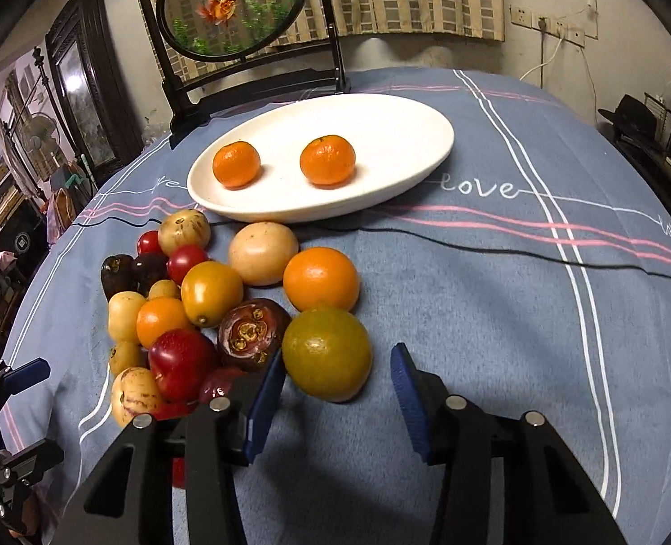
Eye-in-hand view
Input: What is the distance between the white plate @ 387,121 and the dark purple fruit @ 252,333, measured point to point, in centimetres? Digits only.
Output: 26.7
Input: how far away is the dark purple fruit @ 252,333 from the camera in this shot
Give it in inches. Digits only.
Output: 5.0
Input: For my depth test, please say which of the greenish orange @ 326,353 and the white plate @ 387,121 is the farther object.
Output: white plate
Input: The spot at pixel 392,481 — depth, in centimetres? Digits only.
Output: 8.7
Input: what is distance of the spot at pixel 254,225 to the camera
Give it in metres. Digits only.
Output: 0.167
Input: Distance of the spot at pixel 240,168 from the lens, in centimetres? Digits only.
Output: 22.2
